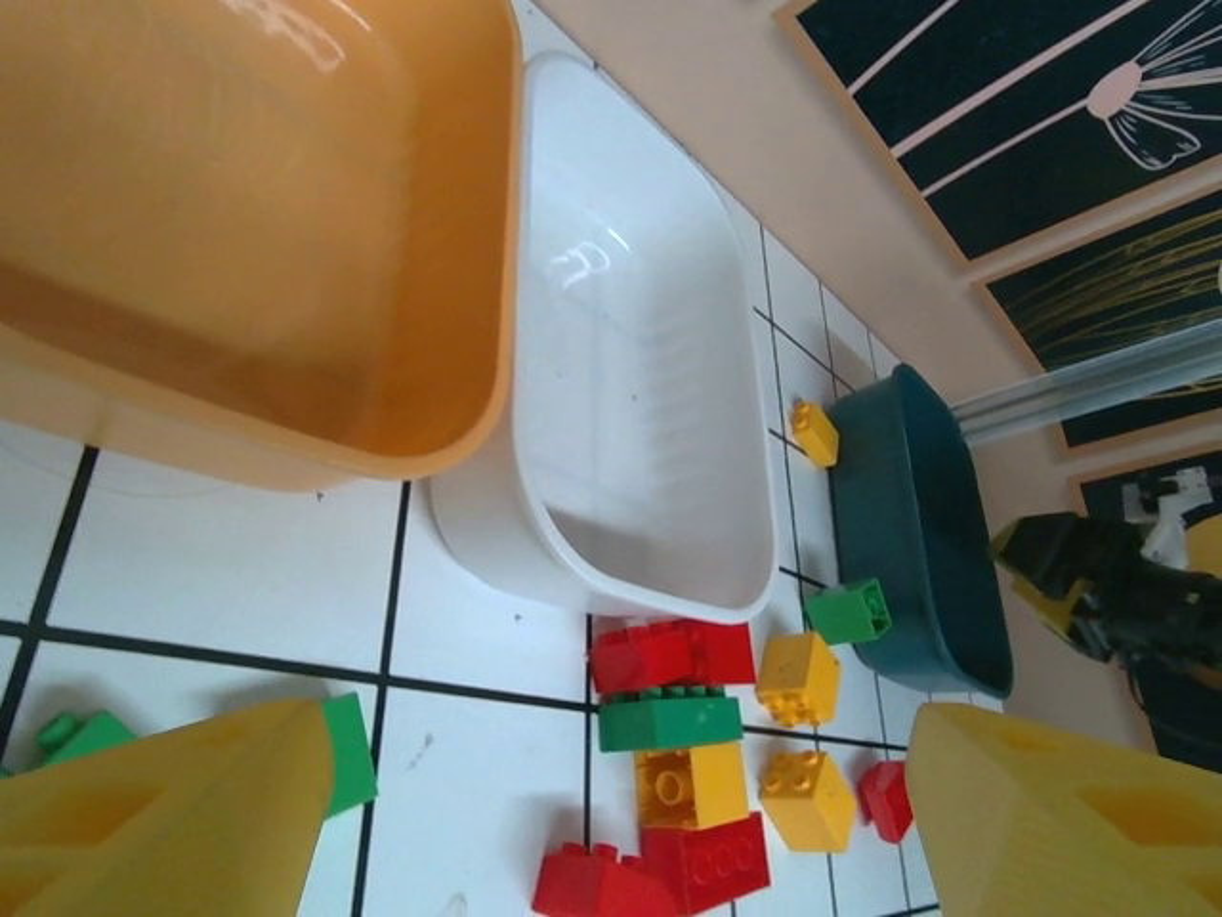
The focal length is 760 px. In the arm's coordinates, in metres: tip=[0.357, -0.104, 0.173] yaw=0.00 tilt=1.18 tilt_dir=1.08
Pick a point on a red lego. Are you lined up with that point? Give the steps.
Red lego: at (596, 883)
Going straight down, the gripper lands at: (127, 797)
Offset right in the image ~ 0.144 m
Offset up in the image ~ -0.019 m
Image right, in the arm's axes = (cos(yaw), sin(yaw)) = (cos(0.00), sin(0.00)) = (1.000, 0.000)
Image up, in the arm's axes = (-sin(yaw), cos(yaw)) = (0.000, 1.000)
Move = offset right * image right + offset up * image up = 0.144 * (1.000, 0.000) + (-0.019) * (0.000, 1.000) = (0.144, -0.019) m
Goal = tip + move = (0.357, -0.104) + (0.144, -0.019) = (0.501, -0.123) m
Distance to move = sqrt(0.144**2 + (-0.019)**2) = 0.145 m
Lined up (within 0.02 m)? 0.145 >= 0.02, so no
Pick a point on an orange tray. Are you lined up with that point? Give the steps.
Orange tray: at (260, 191)
Going straight down, the gripper lands at: (127, 797)
Offset right in the image ~ -0.015 m, ignoring height (the point only appears right of the landing spot because of the viewpoint)
Offset up in the image ~ 0.195 m
Image right, in the arm's axes = (cos(yaw), sin(yaw)) = (cos(0.00), sin(0.00)) = (1.000, 0.000)
Image up, in the arm's axes = (-sin(yaw), cos(yaw)) = (0.000, 1.000)
Move = offset right * image right + offset up * image up = -0.015 * (1.000, 0.000) + 0.195 * (0.000, 1.000) = (-0.015, 0.195) m
Goal = tip + move = (0.357, -0.104) + (-0.015, 0.195) = (0.342, 0.091) m
Distance to move = sqrt((-0.015)**2 + 0.195**2) = 0.196 m
Lined up (within 0.02 m)? 0.196 >= 0.02, so no
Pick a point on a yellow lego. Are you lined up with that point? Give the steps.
Yellow lego: at (808, 801)
Going straight down, the gripper lands at: (127, 797)
Offset right in the image ~ 0.299 m
Offset up in the image ~ 0.015 m
Image right, in the arm's axes = (cos(yaw), sin(yaw)) = (cos(0.00), sin(0.00)) = (1.000, 0.000)
Image up, in the arm's axes = (-sin(yaw), cos(yaw)) = (0.000, 1.000)
Move = offset right * image right + offset up * image up = 0.299 * (1.000, 0.000) + 0.015 * (0.000, 1.000) = (0.299, 0.015) m
Goal = tip + move = (0.357, -0.104) + (0.299, 0.015) = (0.656, -0.089) m
Distance to move = sqrt(0.299**2 + 0.015**2) = 0.299 m
Lined up (within 0.02 m)? 0.299 >= 0.02, so no
